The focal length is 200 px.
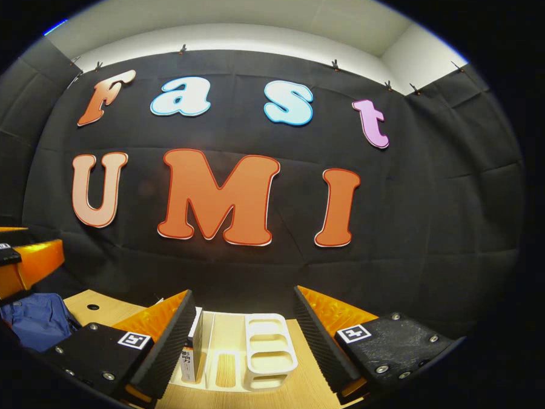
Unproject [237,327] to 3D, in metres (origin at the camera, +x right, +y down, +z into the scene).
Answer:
(-0.072, 0.355, 0.397)

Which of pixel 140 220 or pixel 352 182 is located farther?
pixel 352 182

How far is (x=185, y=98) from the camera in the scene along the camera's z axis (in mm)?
523

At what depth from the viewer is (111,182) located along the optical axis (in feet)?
1.537

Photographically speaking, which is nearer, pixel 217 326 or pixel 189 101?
pixel 217 326

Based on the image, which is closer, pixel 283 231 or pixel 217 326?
pixel 217 326

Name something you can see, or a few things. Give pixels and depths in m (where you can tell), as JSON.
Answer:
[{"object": "blue schoolbag", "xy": [35, 321]}, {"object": "book", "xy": [189, 357]}, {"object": "black cloth wall", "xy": [235, 272], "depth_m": 0.565}, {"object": "white rack", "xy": [265, 351], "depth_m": 0.292}]

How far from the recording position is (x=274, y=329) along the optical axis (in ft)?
1.214

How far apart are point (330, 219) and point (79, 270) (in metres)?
1.012

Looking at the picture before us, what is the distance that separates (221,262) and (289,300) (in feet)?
0.958

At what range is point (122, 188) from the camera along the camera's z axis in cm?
48.2

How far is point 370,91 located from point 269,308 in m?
1.111

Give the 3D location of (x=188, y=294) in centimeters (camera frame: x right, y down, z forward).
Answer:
(-5.9, 7.7, 12.0)

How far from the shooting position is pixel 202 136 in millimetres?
526

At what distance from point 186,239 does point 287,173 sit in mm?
372

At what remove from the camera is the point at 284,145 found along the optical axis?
0.567m

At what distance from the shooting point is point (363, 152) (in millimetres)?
625

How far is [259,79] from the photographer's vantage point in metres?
0.576
